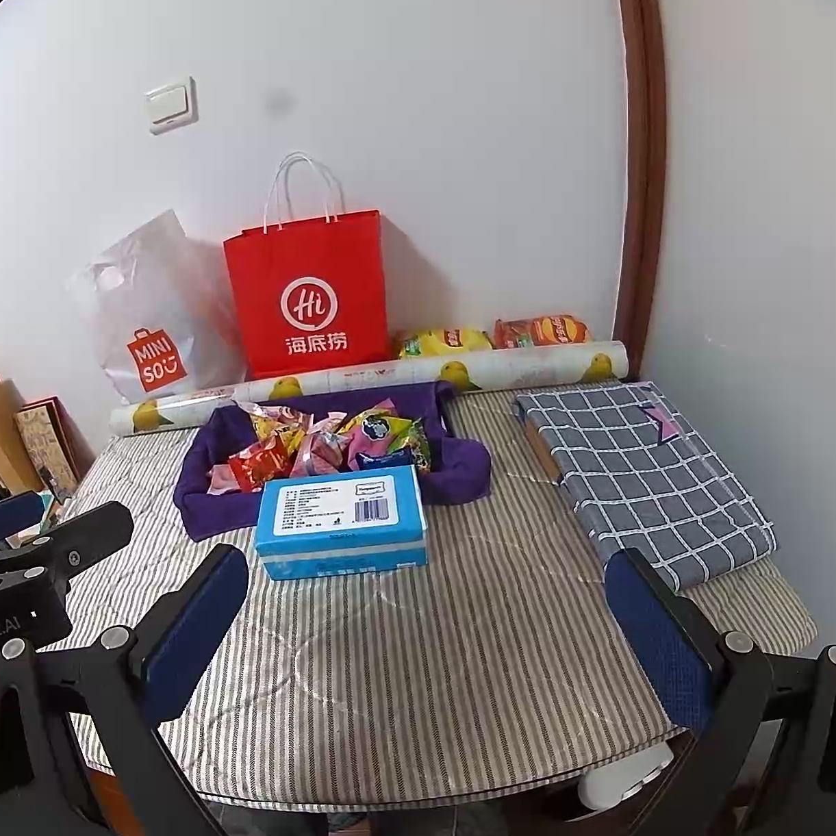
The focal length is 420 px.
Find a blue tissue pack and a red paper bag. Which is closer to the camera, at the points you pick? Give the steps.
Blue tissue pack: at (343, 520), depth ≈ 36.7 cm
Red paper bag: at (310, 298), depth ≈ 58.0 cm
Compare the depths: 36.7 < 58.0
Answer: blue tissue pack
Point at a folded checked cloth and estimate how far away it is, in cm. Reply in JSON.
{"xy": [644, 474], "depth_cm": 44.5}
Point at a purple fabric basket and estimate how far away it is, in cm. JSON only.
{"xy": [199, 503], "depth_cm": 41.9}
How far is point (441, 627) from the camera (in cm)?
33.5
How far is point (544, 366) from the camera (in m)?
0.636
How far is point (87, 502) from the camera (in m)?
0.463
